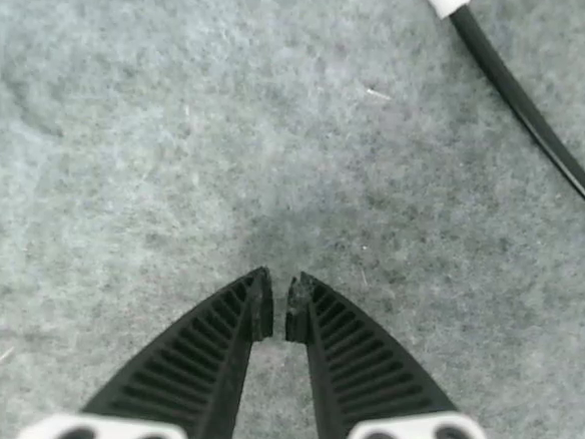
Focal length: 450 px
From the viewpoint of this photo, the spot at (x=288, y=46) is 0.12 m away.
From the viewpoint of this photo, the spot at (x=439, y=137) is 0.12 m away.
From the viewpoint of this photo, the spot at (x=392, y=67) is 0.12 m away.
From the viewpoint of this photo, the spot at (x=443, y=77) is 0.12 m away.
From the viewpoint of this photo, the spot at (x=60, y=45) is 0.11 m away.
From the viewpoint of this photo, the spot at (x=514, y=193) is 0.13 m away.
